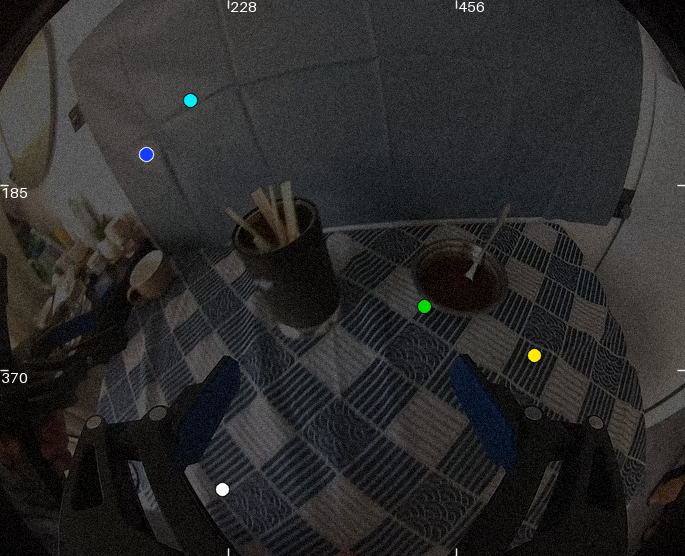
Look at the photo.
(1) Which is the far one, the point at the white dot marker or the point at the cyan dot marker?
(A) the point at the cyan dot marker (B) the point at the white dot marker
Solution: A
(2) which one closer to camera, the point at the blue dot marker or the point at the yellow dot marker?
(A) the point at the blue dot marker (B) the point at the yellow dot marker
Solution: B
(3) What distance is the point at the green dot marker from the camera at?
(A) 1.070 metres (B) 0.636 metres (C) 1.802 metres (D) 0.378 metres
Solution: D
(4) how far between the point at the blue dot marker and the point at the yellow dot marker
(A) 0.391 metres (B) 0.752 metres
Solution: B
